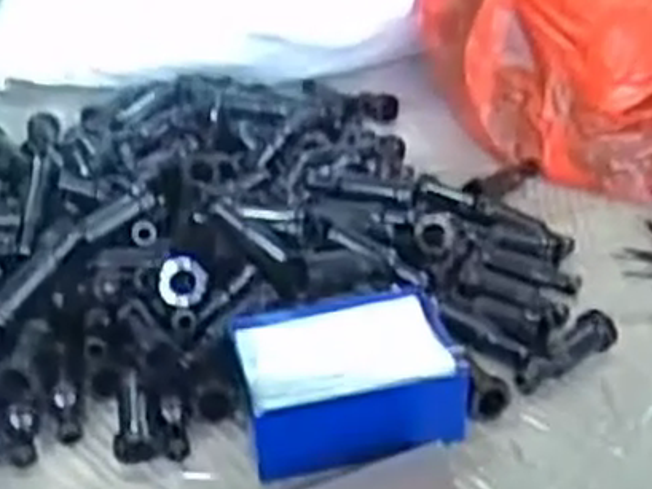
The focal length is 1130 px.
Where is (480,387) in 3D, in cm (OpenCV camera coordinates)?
(8.1, 7.5, 58.8)

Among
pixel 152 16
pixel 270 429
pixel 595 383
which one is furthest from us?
pixel 152 16

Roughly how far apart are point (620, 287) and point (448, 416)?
193 millimetres

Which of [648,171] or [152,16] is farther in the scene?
[152,16]

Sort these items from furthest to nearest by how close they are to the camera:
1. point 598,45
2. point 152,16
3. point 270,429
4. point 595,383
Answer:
point 152,16
point 598,45
point 595,383
point 270,429

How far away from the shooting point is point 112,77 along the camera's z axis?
91.5cm

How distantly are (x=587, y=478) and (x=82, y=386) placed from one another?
0.881 ft

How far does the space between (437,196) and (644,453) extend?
251mm

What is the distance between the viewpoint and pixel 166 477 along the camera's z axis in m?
0.570

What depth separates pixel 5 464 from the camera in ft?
1.892

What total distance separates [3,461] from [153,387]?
82mm

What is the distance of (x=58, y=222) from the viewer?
0.676 meters

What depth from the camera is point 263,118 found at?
2.713ft

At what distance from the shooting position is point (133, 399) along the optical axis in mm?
586

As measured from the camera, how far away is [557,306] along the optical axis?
2.168ft

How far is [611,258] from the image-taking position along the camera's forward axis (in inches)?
28.56

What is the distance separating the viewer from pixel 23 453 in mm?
582

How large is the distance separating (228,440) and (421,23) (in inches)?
17.80

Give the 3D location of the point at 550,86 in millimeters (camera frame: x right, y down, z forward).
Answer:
(164, -115, 814)

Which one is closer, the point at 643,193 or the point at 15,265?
the point at 15,265

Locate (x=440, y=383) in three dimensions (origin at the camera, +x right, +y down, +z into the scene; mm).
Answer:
(57, 69, 564)

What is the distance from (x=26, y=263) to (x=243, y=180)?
15.4 cm
